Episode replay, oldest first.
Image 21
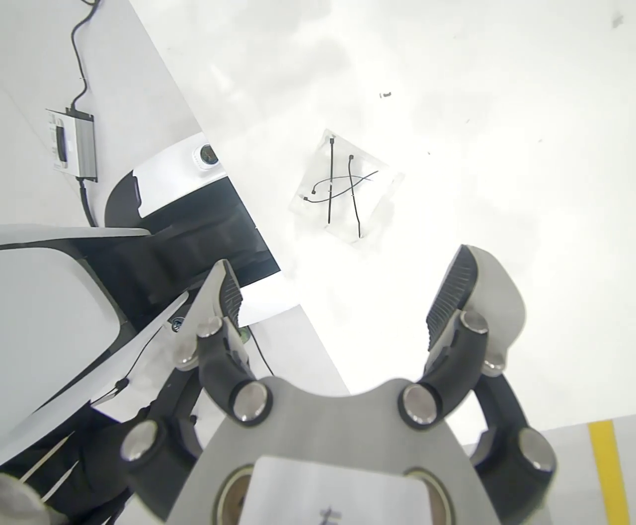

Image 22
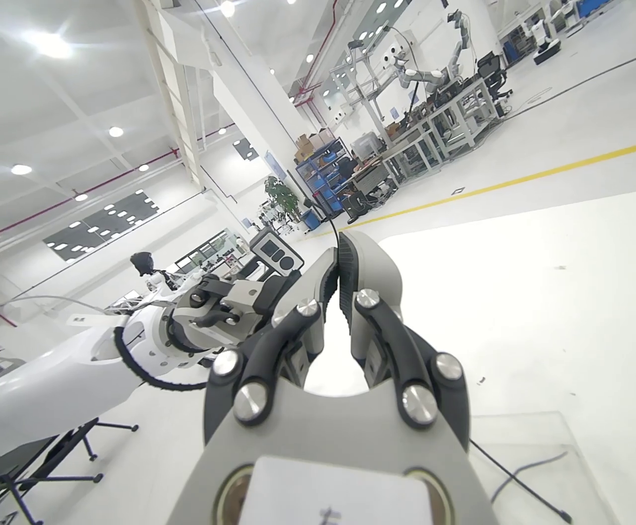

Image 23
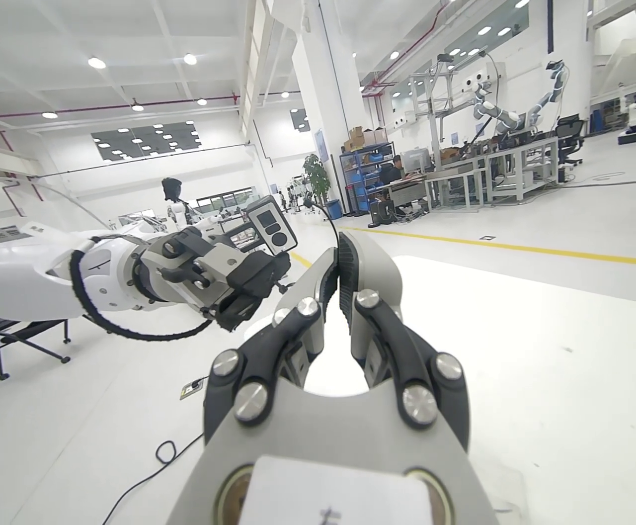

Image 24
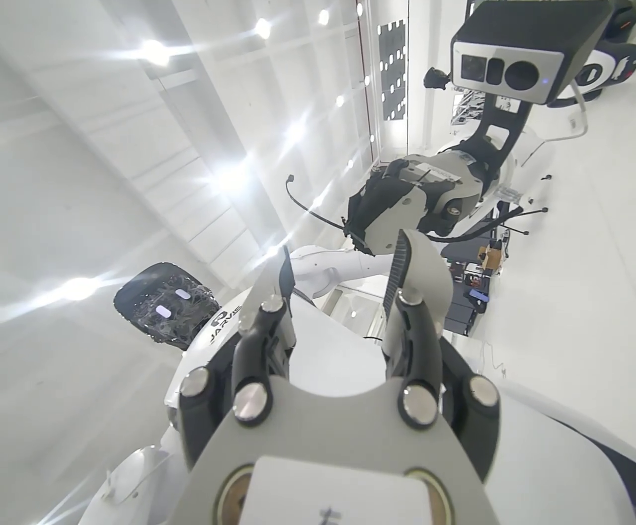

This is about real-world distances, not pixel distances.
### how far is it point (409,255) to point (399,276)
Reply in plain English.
The distance from point (409,255) to point (399,276) is 10 mm.

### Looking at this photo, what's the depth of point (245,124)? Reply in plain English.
Point (245,124) sits 4312 mm from the camera.

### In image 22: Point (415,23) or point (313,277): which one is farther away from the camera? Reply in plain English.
Seen from the camera, of point (415,23) and point (313,277) the further one is point (415,23).

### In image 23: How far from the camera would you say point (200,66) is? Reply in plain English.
The camera sees point (200,66) at a depth of 5120 mm.

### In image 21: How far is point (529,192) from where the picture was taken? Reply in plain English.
The camera depth at point (529,192) is 247 mm.

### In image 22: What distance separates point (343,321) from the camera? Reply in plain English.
Judging by eye, point (343,321) is 538 mm from the camera.

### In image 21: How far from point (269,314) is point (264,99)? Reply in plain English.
Measured in 3D, the distance from point (264,99) to point (269,314) is 652 mm.

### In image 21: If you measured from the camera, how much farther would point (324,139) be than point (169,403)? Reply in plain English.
The depth gap between point (169,403) and the farther point (324,139) is 189 mm.

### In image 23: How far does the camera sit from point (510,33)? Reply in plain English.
The distance between the camera and point (510,33) comes out to 4511 mm.

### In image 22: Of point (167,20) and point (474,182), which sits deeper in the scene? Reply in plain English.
Of point (167,20) and point (474,182), the more remote from the camera is point (167,20).

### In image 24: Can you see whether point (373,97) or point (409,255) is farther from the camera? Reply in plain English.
From the camera's viewpoint, the farther of point (373,97) and point (409,255) is point (373,97).

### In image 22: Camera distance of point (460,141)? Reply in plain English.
The camera depth at point (460,141) is 3388 mm.

